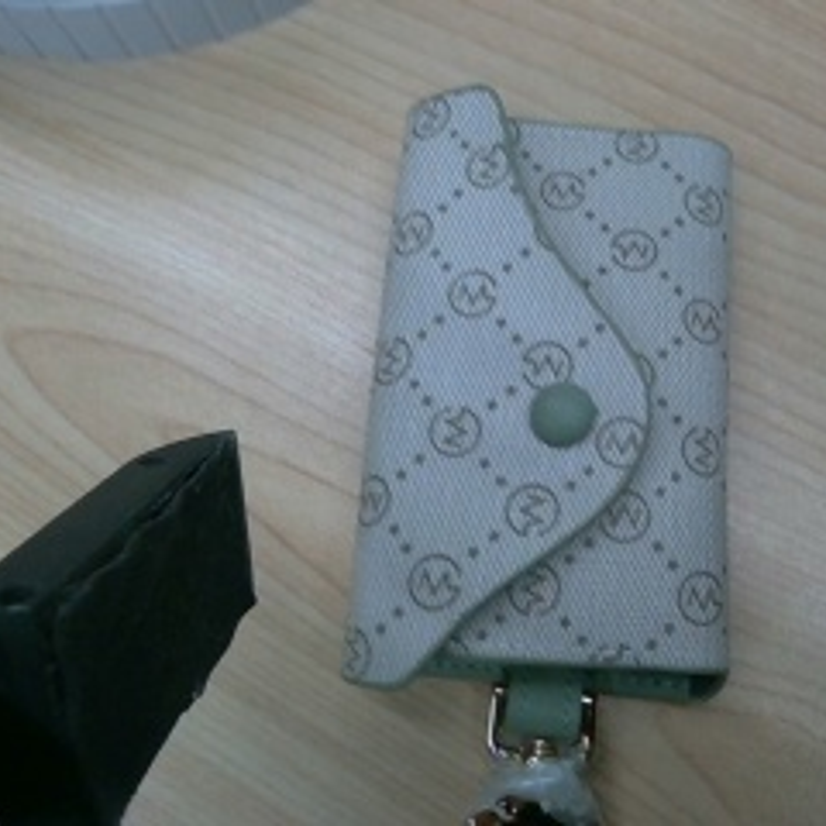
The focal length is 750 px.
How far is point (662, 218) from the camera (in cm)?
13.7
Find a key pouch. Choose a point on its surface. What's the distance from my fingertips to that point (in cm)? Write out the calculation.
Where the fingertips would meet: at (577, 456), depth ≈ 11.2 cm
Key pouch: at (548, 387), depth ≈ 12.3 cm
Forward = object depth − fingertip depth = 12.3 − 11.2 = 1.1 cm
Right of the fingertips ≈ -0.4 cm
Down from the fingertips ≈ -1.1 cm
Straight-line distance = √(forward² + right² + down²) = √(1.1² + (-0.4)² + (-1.1)²) = 1.6 cm
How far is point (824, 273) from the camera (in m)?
0.156
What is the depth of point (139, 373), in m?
0.150
